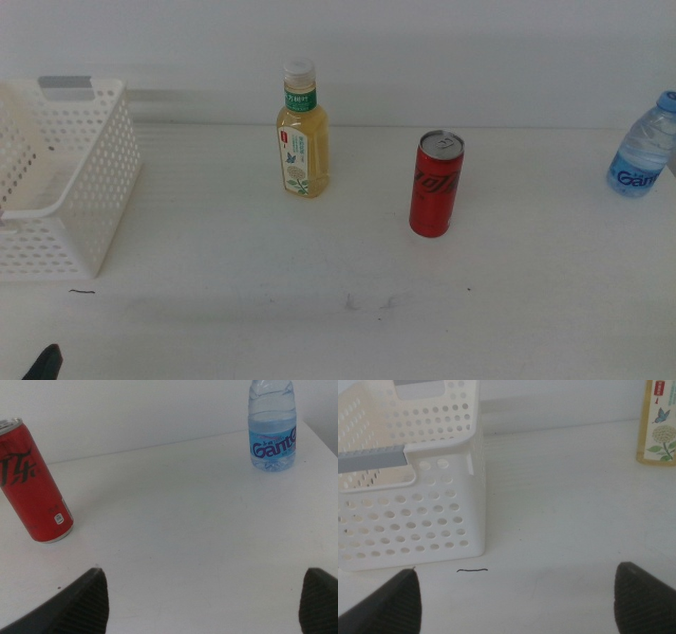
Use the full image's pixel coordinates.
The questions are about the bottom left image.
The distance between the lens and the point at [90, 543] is 40 cm.
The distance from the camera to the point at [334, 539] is 32 cm.
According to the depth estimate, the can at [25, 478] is 38 cm from the camera.
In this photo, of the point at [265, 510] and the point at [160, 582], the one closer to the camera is the point at [160, 582].
